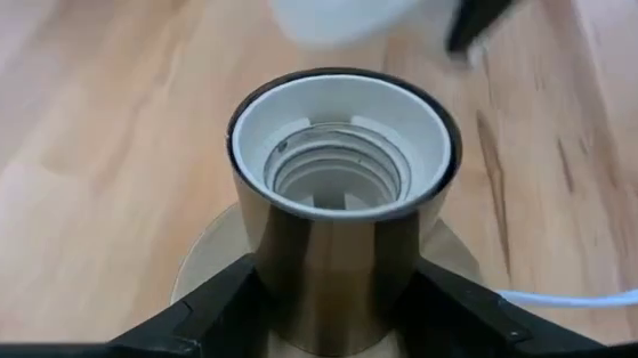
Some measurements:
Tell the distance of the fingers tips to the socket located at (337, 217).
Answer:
approx. 0.052 m
